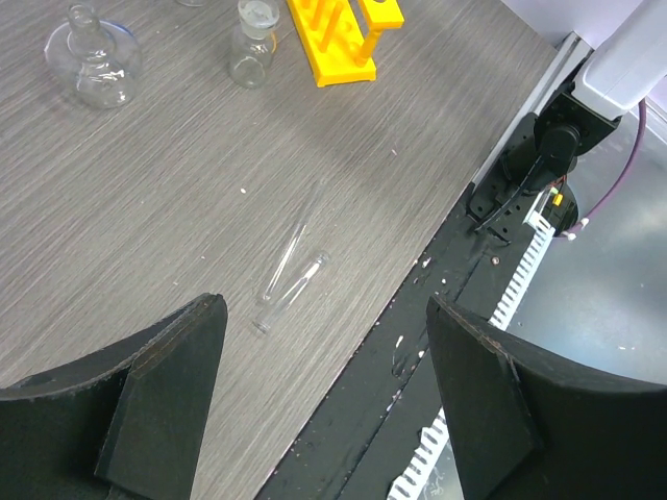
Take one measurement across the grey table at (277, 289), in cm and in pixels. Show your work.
Real span ≈ 42.9 cm
Opposite edges: (277, 56), (277, 461)
Apparent span = 461 − 56 = 405 px
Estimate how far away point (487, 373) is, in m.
0.092
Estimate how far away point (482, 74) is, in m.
0.566
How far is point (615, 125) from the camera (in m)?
0.382
